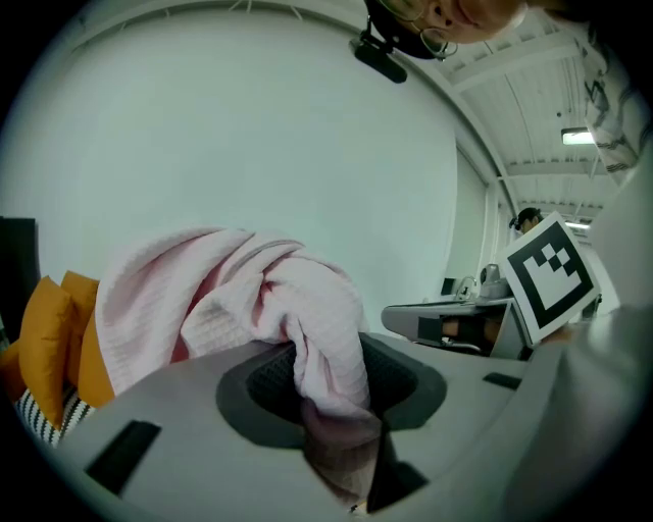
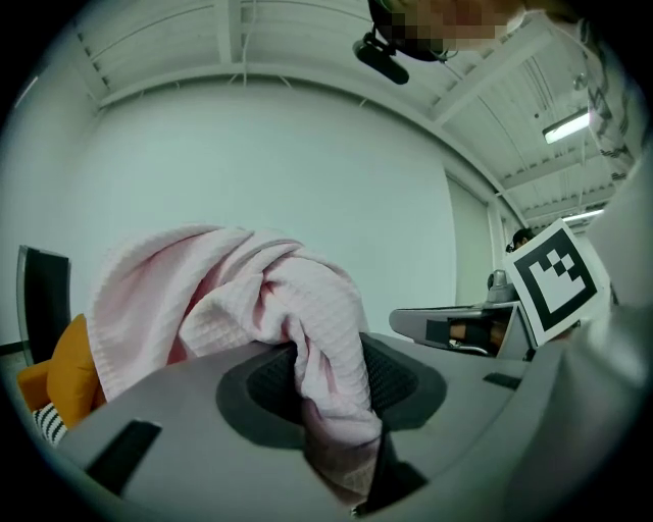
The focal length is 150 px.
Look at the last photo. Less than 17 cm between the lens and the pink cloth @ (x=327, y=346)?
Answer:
yes
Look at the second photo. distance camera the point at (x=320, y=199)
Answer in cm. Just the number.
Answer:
83.1
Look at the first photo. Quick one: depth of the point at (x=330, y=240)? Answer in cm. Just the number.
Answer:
70.0
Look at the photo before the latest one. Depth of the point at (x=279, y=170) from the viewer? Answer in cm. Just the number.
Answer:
56.8
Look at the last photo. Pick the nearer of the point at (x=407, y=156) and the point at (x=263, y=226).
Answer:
point at (x=263, y=226)
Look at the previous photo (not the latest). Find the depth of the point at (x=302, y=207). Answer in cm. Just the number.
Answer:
63.0
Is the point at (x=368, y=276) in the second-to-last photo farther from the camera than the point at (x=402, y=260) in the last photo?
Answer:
no
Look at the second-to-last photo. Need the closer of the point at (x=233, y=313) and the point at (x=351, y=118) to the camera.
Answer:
point at (x=233, y=313)
